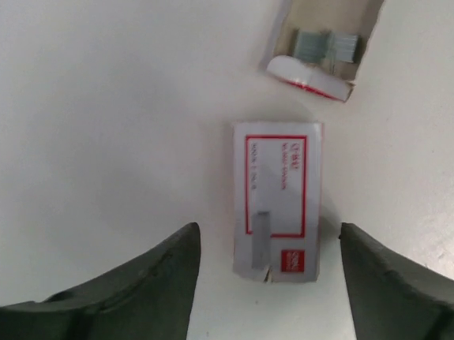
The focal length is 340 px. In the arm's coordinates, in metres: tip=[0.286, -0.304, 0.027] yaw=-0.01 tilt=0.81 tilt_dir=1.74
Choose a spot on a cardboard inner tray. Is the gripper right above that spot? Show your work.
Cardboard inner tray: pixel (324, 32)
Going straight down, the gripper lands at: (270, 231)
Gap right in the image: about 0.022 m
Gap up in the image: about 0.085 m
Image right, in the arm's axes = (cos(yaw), sin(yaw)) = (cos(-0.01), sin(-0.01)) = (1.000, -0.010)
Image up, in the arm's axes = (-sin(yaw), cos(yaw)) = (0.010, 1.000)
Move = gap right * image right + gap up * image up = 0.022 * (1.000, -0.010) + 0.085 * (0.010, 1.000) = (0.023, 0.085) m
Target = tip + move = (0.286, -0.304) + (0.023, 0.085) = (0.309, -0.219) m
Distance to move = sqrt(0.023^2 + 0.085^2) = 0.088 m
Lined up (within 0.02 m)? 0.088 >= 0.02, so no
